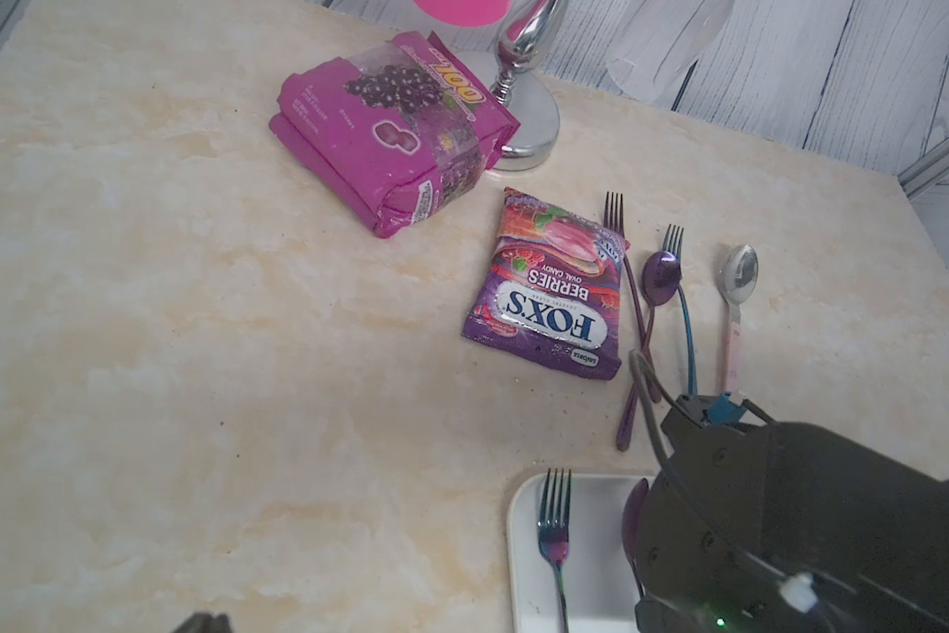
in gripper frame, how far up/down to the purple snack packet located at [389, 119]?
up: 7.4 cm
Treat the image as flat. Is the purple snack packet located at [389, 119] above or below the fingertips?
above
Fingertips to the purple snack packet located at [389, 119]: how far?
about 33.7 cm
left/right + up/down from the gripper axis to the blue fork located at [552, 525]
right: 8.2 cm, then down: 15.3 cm
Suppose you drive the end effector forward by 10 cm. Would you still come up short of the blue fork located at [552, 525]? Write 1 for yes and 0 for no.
1
